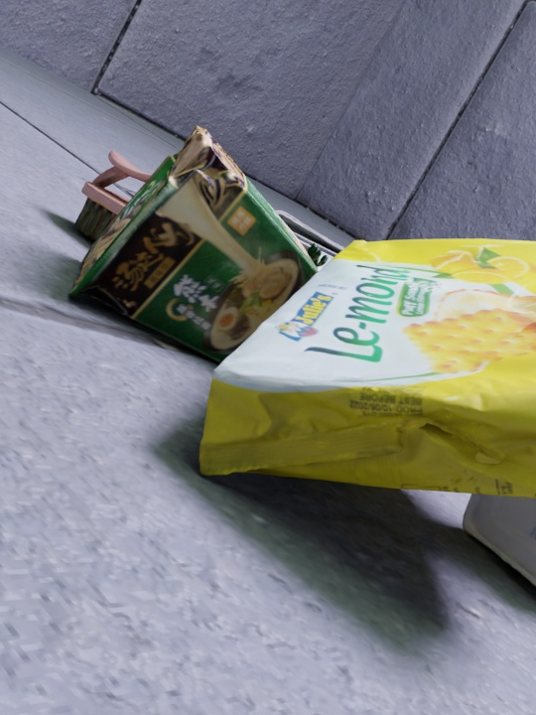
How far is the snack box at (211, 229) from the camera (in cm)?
54.9
